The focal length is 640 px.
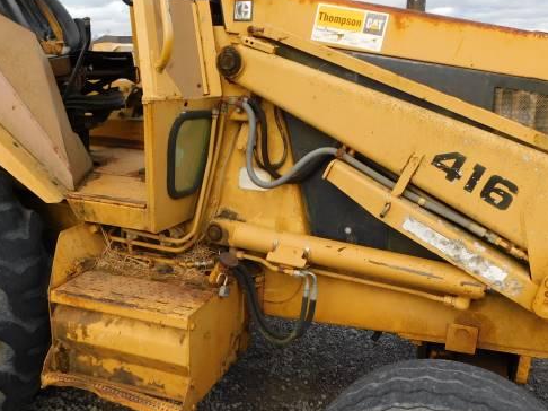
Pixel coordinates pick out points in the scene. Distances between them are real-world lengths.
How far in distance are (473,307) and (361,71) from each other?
945 mm

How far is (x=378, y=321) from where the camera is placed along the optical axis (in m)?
2.49

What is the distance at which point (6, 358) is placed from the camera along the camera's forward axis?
7.82ft

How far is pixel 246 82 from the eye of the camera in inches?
96.3

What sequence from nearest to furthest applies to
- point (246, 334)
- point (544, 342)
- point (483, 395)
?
point (483, 395) < point (544, 342) < point (246, 334)

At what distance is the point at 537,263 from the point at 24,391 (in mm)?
1966

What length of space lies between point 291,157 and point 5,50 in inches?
49.3

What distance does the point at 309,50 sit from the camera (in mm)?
2386

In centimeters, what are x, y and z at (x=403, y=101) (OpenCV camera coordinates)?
(45, -36, 228)

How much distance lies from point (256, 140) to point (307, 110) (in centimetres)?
26

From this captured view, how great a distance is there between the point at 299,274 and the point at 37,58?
142cm

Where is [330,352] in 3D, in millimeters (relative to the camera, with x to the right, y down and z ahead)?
(325, 844, 3654)

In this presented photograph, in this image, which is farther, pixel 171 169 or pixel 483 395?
pixel 171 169

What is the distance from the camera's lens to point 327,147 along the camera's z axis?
2.38 meters

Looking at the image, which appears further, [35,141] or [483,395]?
[35,141]

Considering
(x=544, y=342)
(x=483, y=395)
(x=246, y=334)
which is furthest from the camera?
(x=246, y=334)

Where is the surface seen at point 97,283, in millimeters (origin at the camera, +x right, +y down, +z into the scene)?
(-701, 311, 2506)

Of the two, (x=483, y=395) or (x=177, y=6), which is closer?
(x=483, y=395)

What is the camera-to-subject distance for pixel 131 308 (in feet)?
7.59

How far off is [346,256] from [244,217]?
46 cm

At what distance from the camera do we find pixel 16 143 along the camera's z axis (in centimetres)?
256

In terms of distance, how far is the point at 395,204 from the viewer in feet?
7.31

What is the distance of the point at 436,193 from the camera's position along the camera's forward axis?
222cm
